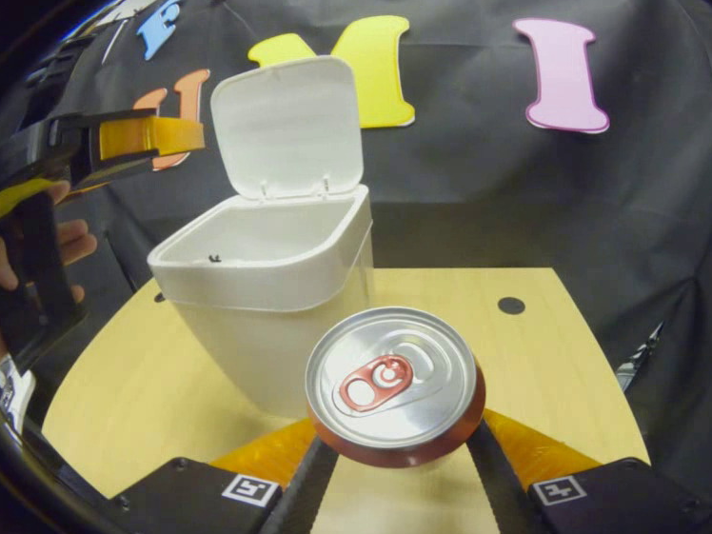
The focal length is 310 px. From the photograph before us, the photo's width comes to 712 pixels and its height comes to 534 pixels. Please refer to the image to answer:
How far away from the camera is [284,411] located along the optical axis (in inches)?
14.45

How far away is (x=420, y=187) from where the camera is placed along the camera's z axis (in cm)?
55.8

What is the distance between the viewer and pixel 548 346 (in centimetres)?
41.2

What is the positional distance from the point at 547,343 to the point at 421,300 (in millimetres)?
254

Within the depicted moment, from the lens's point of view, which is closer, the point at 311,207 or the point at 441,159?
the point at 311,207

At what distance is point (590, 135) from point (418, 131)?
0.33 metres

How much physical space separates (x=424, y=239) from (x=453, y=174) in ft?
0.55

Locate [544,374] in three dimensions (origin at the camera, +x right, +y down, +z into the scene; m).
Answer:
(0.279, 0.184, 0.367)

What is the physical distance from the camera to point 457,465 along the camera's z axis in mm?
277

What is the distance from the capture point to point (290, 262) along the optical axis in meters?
0.21

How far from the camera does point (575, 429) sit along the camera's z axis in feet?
0.88

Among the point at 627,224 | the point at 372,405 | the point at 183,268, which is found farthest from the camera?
the point at 627,224

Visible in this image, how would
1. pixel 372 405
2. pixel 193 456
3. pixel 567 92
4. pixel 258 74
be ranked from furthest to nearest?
pixel 567 92 → pixel 193 456 → pixel 258 74 → pixel 372 405

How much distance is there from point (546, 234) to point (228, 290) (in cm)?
59.5

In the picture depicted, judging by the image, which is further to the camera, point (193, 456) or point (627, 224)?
point (627, 224)

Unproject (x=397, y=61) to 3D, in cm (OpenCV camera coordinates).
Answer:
(5.5, -44.2, 44.4)

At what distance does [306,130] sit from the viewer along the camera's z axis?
0.32m

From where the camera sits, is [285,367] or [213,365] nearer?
[285,367]

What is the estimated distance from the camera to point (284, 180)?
365mm

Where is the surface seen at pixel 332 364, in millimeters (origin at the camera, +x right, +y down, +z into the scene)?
(-9, 37, 99)

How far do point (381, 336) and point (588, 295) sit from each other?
0.70 metres

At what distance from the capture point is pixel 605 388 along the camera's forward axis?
1.000 ft

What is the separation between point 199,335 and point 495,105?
23.60 inches
